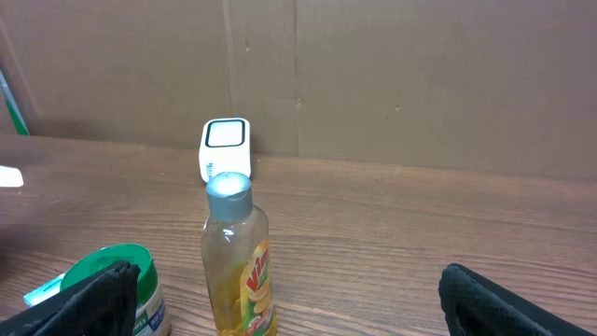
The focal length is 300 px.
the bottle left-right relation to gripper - left
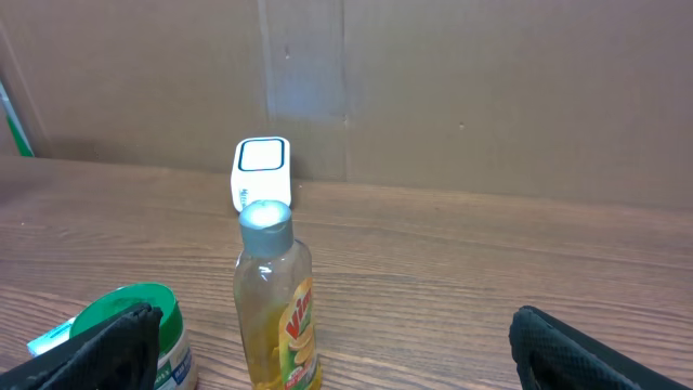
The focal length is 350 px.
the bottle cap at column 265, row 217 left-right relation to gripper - left
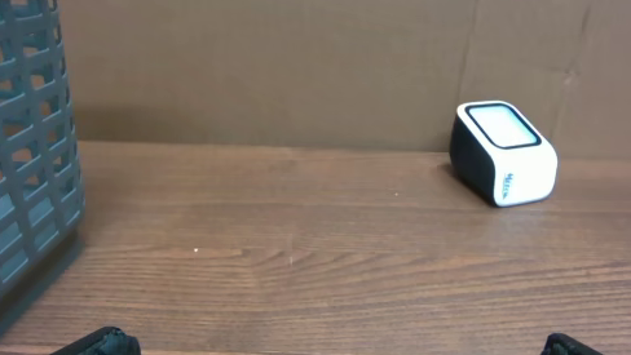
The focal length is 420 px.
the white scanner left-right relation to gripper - right
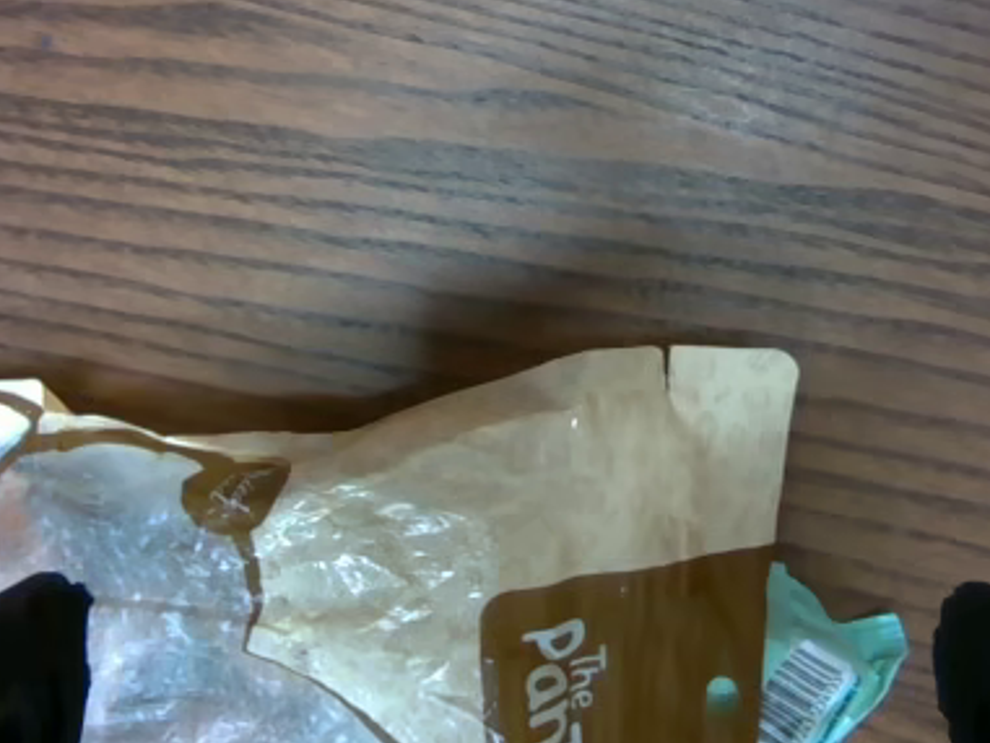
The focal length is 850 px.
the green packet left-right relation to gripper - right
